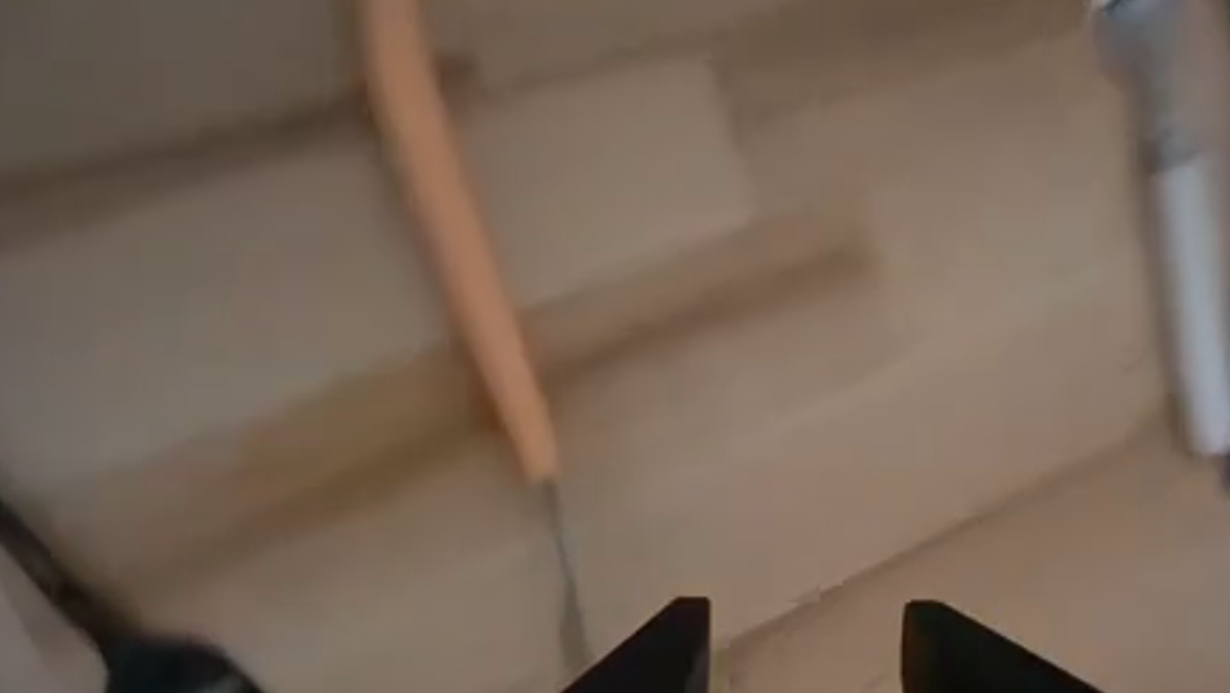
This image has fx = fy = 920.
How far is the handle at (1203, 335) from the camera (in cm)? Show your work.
True span ≈ 8.9 cm
Opposite edges: (1175, 161), (1222, 454)
Apparent span = √((1222 - 1175)² + (454 - 161)²) = 297 px
Distance from the camera = focal length × true span / apparent span = 920 × 8.9 / 297 = 27.6 cm
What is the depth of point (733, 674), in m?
0.234
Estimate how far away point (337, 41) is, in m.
0.185
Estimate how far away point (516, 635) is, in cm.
21.3
